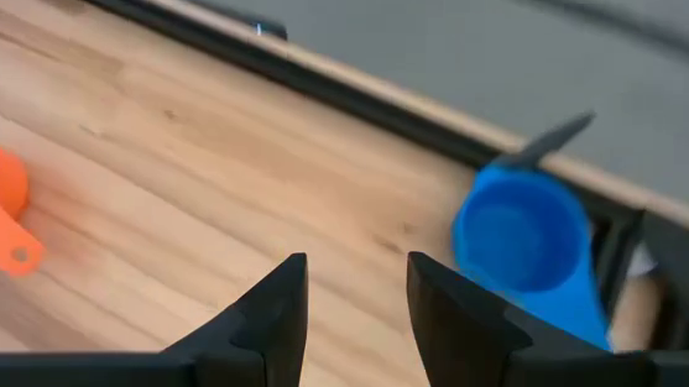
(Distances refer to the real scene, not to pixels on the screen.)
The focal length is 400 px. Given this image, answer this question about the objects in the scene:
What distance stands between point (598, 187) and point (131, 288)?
0.356m

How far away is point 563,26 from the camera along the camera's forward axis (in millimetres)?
1345

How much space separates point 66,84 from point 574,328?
44.1 centimetres

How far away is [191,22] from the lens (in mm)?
352

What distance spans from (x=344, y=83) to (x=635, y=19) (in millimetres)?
1465

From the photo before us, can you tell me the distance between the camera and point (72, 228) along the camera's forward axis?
312mm

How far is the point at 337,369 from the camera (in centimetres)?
28.0

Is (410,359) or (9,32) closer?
(410,359)

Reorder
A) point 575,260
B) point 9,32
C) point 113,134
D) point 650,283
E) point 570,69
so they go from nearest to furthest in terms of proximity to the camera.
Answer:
1. point 575,260
2. point 650,283
3. point 113,134
4. point 9,32
5. point 570,69

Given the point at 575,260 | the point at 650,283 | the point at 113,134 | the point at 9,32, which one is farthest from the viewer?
the point at 9,32

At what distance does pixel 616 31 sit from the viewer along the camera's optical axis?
4.387ft

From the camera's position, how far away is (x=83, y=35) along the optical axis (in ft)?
1.193

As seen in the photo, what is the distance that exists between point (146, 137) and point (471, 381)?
334mm

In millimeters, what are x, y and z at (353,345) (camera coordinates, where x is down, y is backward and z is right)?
(109, -284, 6)

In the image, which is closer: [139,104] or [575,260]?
[575,260]

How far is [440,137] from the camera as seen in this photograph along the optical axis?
320 millimetres

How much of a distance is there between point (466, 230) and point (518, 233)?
0.124 feet

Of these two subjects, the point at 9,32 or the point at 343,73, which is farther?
the point at 9,32

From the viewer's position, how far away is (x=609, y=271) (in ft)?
0.927

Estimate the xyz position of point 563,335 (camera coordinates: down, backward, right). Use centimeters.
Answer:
(2.3, -6.5, 3.5)

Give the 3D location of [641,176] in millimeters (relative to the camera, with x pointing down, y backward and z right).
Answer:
(-50, -1202, 861)

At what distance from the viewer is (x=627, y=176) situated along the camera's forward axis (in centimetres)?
120.4

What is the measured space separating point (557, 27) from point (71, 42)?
4.668 feet
